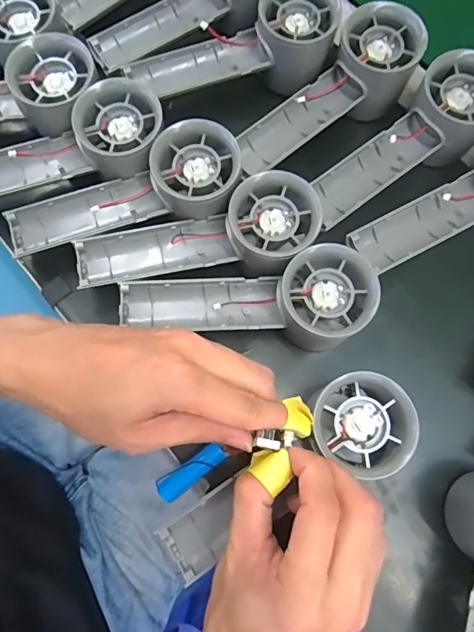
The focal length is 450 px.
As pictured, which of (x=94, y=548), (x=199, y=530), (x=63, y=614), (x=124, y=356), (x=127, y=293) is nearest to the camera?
(x=124, y=356)

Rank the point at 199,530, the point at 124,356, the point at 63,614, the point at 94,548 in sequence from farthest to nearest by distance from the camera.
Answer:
1. the point at 94,548
2. the point at 63,614
3. the point at 199,530
4. the point at 124,356

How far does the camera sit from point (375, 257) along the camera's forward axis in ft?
1.02

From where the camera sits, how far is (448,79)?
12.29 inches

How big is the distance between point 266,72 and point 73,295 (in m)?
0.22

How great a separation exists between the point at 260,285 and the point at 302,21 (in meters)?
0.20

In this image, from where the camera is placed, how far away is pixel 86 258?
1.003 feet

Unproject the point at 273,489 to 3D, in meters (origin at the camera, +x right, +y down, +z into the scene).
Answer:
(0.019, 0.089, 0.234)

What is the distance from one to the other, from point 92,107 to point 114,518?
0.36 metres

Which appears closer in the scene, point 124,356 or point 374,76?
point 124,356

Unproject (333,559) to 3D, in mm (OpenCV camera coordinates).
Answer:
(43, 109, 204)

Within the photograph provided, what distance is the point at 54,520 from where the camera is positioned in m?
0.39

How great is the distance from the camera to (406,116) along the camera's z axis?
32.3cm

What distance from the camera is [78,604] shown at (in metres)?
0.39

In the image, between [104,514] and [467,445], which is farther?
[104,514]

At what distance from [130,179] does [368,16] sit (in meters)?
0.20

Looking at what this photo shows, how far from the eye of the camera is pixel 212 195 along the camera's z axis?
0.28 meters

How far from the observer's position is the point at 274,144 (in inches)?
13.03

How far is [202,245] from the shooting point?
30.9 centimetres

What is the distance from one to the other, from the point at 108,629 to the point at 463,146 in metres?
0.50

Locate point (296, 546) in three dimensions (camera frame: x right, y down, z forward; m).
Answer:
(0.027, 0.104, 0.204)

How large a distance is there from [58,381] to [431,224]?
0.850 feet

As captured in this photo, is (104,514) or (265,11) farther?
(104,514)
